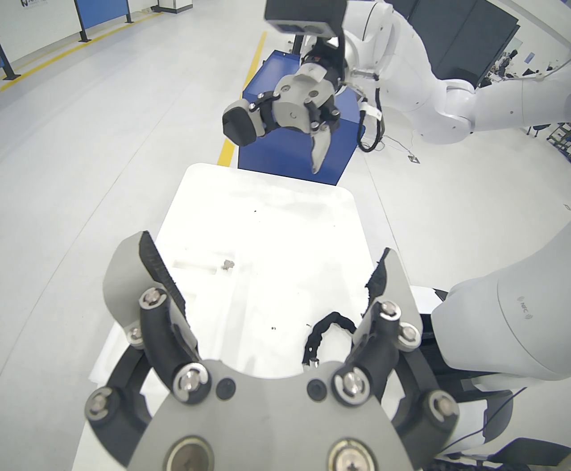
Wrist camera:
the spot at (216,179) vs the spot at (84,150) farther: spot at (84,150)
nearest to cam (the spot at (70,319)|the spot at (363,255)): spot at (363,255)
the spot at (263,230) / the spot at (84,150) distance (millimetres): 1771
